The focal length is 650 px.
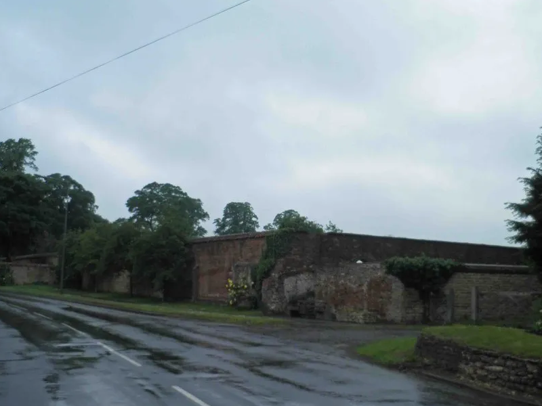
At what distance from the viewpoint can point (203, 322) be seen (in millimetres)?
27833

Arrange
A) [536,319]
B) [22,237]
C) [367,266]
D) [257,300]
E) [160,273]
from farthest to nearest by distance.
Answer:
[22,237]
[160,273]
[257,300]
[367,266]
[536,319]

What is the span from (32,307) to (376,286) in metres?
17.7

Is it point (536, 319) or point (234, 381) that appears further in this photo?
point (536, 319)

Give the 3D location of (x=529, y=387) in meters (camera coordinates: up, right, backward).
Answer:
(-3.30, 4.62, -11.58)

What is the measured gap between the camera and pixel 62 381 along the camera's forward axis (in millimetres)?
11643

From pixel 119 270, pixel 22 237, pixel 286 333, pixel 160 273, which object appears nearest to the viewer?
pixel 286 333

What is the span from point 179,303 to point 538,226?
27.9 metres

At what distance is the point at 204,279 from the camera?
133 feet

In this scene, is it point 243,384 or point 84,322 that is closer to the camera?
point 243,384

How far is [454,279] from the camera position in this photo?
2693 centimetres

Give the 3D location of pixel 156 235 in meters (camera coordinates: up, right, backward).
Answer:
(-2.05, -7.29, -41.53)

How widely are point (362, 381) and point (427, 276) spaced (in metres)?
14.4

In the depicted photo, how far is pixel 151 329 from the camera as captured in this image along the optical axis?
22.8 metres

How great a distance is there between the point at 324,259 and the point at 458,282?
8192mm

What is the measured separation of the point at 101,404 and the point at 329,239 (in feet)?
81.0

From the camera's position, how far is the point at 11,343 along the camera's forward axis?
17.4m

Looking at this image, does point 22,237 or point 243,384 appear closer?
point 243,384

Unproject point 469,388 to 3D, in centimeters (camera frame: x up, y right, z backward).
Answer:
(-359, 383, -1251)

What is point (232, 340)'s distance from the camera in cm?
1990

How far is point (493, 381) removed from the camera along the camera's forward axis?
40.9ft

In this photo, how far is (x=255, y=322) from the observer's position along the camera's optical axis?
27059 mm

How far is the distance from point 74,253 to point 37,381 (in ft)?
147
